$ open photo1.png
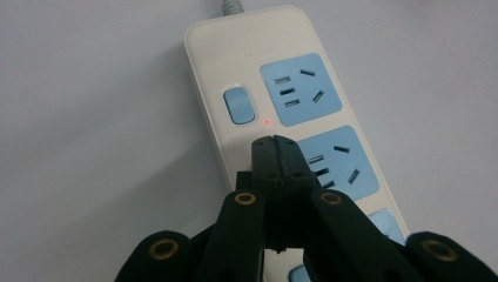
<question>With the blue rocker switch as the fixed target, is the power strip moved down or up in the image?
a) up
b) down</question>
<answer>b</answer>
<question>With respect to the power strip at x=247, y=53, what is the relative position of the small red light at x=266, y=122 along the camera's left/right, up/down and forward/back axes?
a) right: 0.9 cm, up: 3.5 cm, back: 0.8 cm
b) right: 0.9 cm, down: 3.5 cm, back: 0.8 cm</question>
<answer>b</answer>
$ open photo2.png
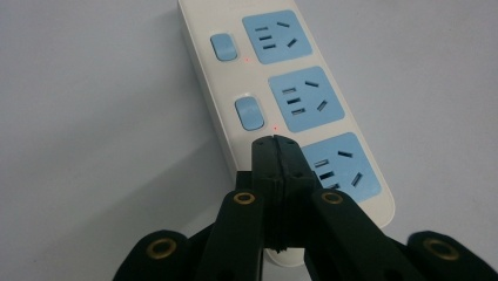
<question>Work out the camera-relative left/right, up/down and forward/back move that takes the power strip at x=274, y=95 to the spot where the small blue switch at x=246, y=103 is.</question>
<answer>left: 1.5 cm, down: 0.5 cm, back: 0.4 cm</answer>
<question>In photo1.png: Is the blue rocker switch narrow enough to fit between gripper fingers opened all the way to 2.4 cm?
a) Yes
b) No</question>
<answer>a</answer>
